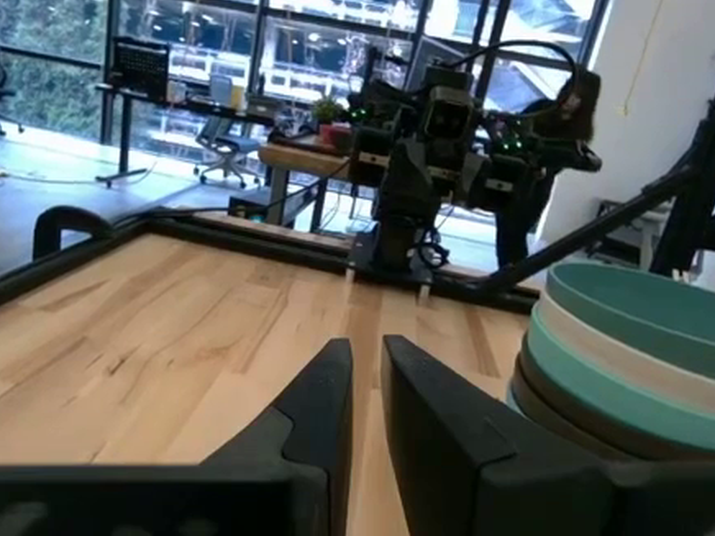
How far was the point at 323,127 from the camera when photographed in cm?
260.2

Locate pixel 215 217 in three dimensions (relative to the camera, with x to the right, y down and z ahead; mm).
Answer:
(-246, -88, 901)

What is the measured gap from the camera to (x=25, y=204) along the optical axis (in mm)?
3481

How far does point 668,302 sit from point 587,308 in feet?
0.407

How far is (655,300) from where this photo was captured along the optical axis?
0.394m

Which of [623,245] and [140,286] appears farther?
[623,245]

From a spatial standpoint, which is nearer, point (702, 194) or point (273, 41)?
point (702, 194)

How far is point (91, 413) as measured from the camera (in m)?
0.366

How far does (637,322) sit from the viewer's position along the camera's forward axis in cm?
28.7

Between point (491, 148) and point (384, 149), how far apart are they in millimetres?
123

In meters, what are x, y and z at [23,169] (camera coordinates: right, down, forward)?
(-2.812, -0.829, 4.238)

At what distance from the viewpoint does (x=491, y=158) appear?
597 millimetres

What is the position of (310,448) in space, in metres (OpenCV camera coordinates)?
(-0.006, 0.021, 0.061)

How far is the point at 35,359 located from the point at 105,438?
0.392ft

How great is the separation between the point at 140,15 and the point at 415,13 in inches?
91.62

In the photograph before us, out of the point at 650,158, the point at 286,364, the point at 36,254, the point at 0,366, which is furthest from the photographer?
the point at 650,158

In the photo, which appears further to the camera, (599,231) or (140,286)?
(599,231)

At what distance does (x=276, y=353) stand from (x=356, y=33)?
14.083ft

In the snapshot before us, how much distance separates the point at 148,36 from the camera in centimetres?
443.2

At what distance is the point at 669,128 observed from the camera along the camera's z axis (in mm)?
4176

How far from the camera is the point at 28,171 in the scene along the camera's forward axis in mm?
4221

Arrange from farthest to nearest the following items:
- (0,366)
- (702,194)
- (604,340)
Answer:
(702,194) → (0,366) → (604,340)

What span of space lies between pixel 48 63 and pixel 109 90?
89.6 centimetres
